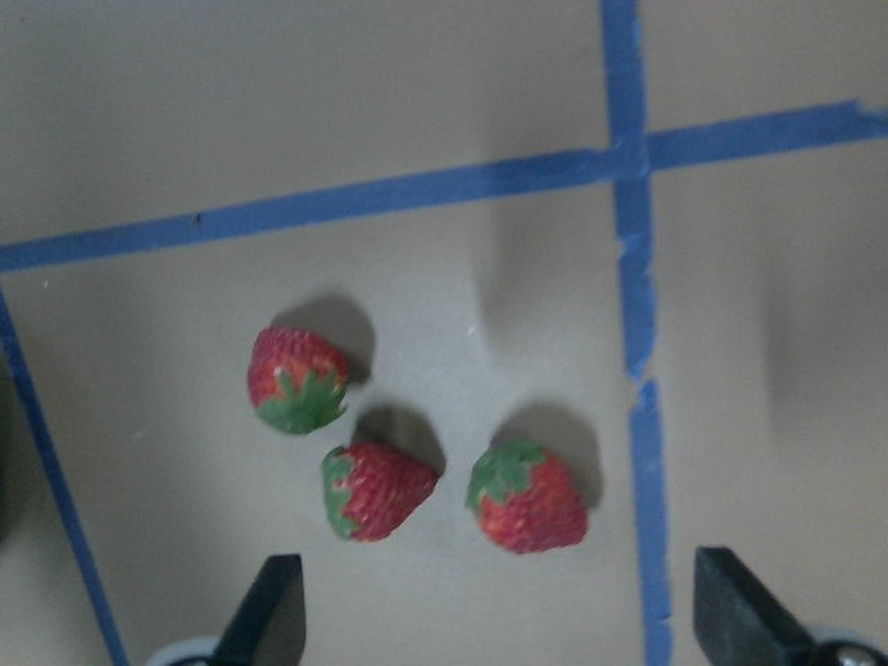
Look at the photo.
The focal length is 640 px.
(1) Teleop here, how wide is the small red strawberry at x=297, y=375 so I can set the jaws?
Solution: About 3.0 cm
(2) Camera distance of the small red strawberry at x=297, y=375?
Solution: About 19.1 cm
